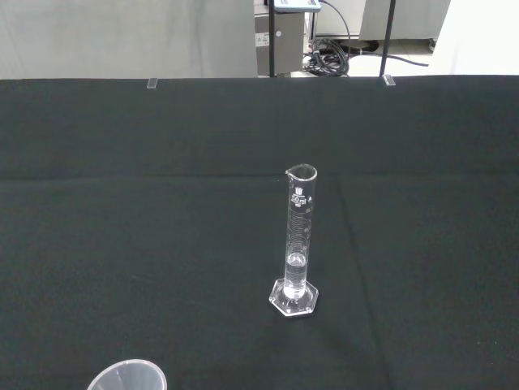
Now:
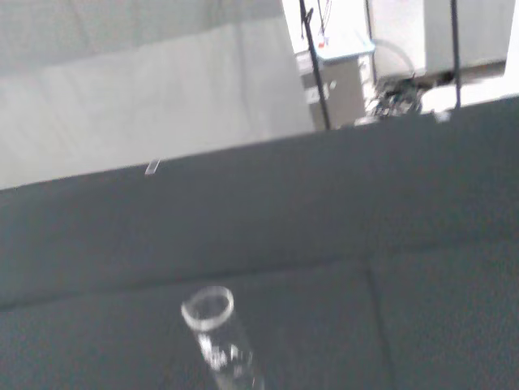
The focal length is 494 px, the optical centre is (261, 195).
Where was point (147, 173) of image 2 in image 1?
[148, 87]
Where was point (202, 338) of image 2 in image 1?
[297, 188]
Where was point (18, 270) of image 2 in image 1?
[50, 151]
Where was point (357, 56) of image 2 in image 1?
[304, 10]
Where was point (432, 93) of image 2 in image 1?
[358, 58]
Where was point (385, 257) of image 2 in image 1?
[350, 176]
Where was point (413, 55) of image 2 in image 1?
[351, 20]
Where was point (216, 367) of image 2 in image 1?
[297, 206]
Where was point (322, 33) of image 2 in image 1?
out of view
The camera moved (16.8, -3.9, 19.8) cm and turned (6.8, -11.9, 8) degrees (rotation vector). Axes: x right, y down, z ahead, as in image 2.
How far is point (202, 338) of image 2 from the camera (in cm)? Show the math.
Same point in image 1: (297, 188)
Lens distortion: small
Corrected for the turn = (297, 188) rotated by (-6.8, 11.9, -8) degrees = (406, 235)
Disparity in x = 406 - 202 = 204 px
Pixels from centre = 406 - 261 = 145 px
Depth = (focal length × move right - pixels from centre × move ahead) / disparity = (494 × 16.8 - 145 × 19.8) / 204 = (8299.2 - 2871) / 204 = 5428.2 / 204 = 26.6 cm
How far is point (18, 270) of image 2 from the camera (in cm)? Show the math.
Same point in image 1: (50, 151)
Lens distortion: small
Corrected for the turn = (50, 151) rotated by (-6.8, 11.9, -8) degrees = (163, 232)
Disparity in x = 163 - 18 = 145 px
Pixels from centre = 163 - 261 = -98 px
Depth = (focal length × move right - pixels from centre × move ahead) / disparity = (494 × 16.8 - (-98) × 19.8) / 145 = (8299.2 - (-1940.4)) / 145 = 10239.6 / 145 = 70.6 cm
